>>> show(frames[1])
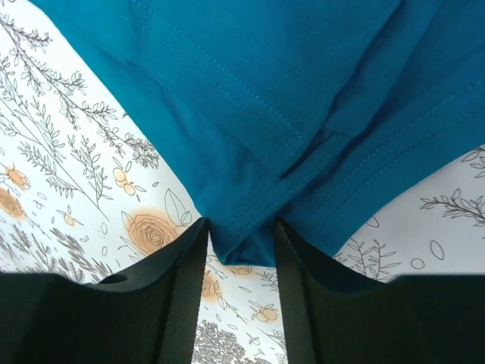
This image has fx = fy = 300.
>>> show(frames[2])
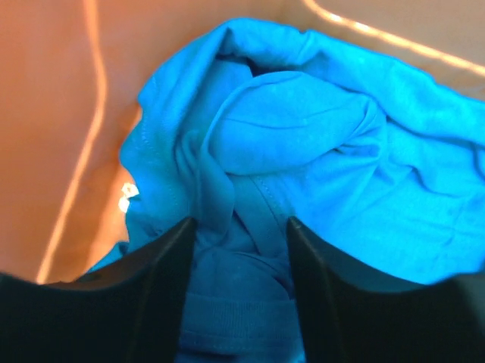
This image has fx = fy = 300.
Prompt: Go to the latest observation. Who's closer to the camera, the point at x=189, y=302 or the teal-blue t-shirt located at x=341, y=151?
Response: Of the point at x=189, y=302 and the teal-blue t-shirt located at x=341, y=151, the lower depth value goes to the point at x=189, y=302.

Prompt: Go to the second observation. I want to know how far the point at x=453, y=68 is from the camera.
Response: The photo places the point at x=453, y=68 at a depth of 5.9 inches.

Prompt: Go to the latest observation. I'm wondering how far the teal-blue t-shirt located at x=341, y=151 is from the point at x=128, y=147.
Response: The straight-line distance between the point at x=128, y=147 and the teal-blue t-shirt located at x=341, y=151 is 4.2 inches.

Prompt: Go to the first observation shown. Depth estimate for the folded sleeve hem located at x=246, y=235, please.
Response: From the lens, the folded sleeve hem located at x=246, y=235 is about 5.5 inches away.

